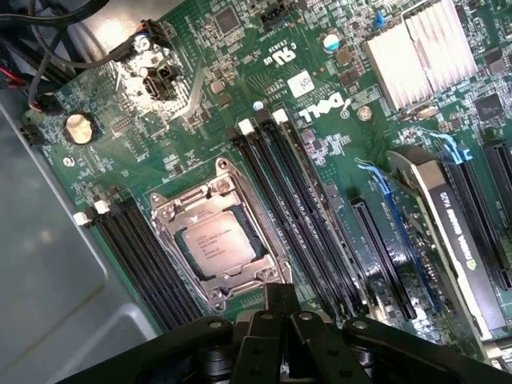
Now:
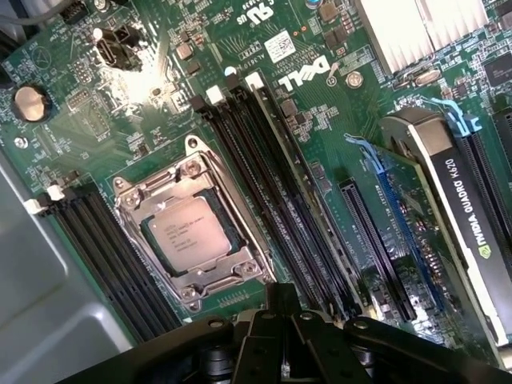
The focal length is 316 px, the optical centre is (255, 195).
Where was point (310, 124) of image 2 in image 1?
[326, 150]
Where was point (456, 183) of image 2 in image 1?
[448, 211]
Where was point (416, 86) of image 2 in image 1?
[417, 119]
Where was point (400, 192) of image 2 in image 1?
[403, 211]
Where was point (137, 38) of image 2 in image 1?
[176, 74]
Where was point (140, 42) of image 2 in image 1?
[178, 77]
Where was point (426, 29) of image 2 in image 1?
[426, 74]
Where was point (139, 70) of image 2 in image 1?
[176, 100]
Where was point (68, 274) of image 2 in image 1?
[107, 277]
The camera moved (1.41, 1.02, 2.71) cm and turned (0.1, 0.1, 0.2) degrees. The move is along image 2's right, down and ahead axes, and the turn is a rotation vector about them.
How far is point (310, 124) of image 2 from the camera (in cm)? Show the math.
In image 1: (326, 150)
Lens distortion: small
Corrected for the turn = (326, 150) rotated by (-0.1, -0.1, -0.2) degrees = (325, 150)
Shift in y = 150 − 124 = 26 px
Pixels from centre = 150 − 195 = -45 px
Depth = (focal length × move down − pixels from centre × move ahead) ÷ shift = (316 × 1.02 − (-45) × 2.71) ÷ 26 = (322.32 − (-121.95)) ÷ 26 = 444.27 ÷ 26 = 17.1 cm
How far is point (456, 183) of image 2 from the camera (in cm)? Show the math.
In image 1: (448, 211)
Lens distortion: small
Corrected for the turn = (448, 211) rotated by (-0.1, -0.1, -0.2) degrees = (447, 211)
Shift in y = 211 − 183 = 28 px
Pixels from centre = 211 − 195 = 16 px
Depth = (focal length × move down − pixels from centre × move ahead) ÷ shift = (316 × 1.02 − 16 × 2.71) ÷ 28 = (322.32 − 43.36) ÷ 28 = 278.96 ÷ 28 = 10.0 cm
